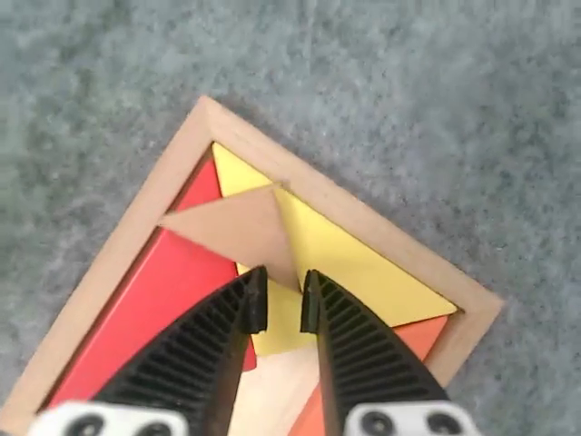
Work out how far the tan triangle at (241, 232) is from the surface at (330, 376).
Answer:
Measured point to point, the tan triangle at (241, 232) and the surface at (330, 376) are 5.6 cm apart.
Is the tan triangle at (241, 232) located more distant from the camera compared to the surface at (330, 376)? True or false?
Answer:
True
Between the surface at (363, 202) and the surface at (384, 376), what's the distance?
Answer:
From the surface at (363, 202) to the surface at (384, 376) it is 6.9 cm.
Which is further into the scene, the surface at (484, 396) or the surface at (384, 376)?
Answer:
In this photo, of the surface at (484, 396) and the surface at (384, 376), the more distant one is the surface at (484, 396).
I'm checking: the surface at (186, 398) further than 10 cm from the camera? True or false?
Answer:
False
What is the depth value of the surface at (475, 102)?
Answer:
The camera is separated from the surface at (475, 102) by 14.2 cm.
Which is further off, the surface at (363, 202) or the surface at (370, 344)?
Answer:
Between the surface at (363, 202) and the surface at (370, 344), the greater distance from the camera belongs to the surface at (363, 202).
